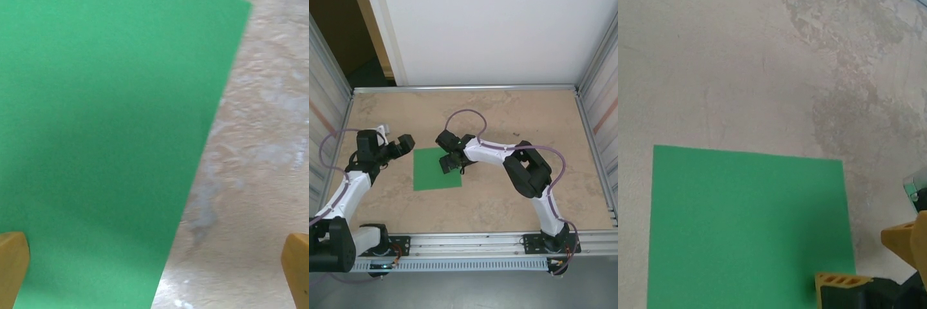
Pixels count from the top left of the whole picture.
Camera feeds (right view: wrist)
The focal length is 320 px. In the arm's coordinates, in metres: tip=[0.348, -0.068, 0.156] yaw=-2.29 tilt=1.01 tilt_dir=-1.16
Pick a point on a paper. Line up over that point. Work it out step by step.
Paper: at (735, 220)
Going straight down, the gripper lands at: (627, 238)
Error right in the picture ~ 0.078 m
Error up in the picture ~ 0.015 m
Picture right, in the arm's axes = (cos(yaw), sin(yaw)) = (cos(-2.29), sin(-2.29)) = (-0.659, -0.752)
Picture up, in the arm's axes = (-sin(yaw), cos(yaw)) = (0.752, -0.659)
Move = error right * picture right + error up * picture up = 0.078 * (-0.659, -0.752) + 0.015 * (0.752, -0.659) = (-0.040, -0.069) m
Goal = tip + move = (0.348, -0.068) + (-0.040, -0.069) = (0.308, -0.137) m
Distance to move = sqrt((-0.040)**2 + (-0.069)**2) = 0.080 m
Lined up already (within 0.02 m)? 0.080 >= 0.02, so no
